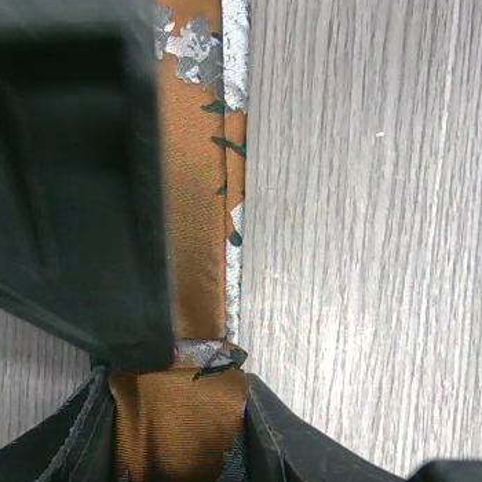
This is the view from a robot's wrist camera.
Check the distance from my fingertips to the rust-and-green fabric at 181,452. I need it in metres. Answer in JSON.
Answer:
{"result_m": 0.029}
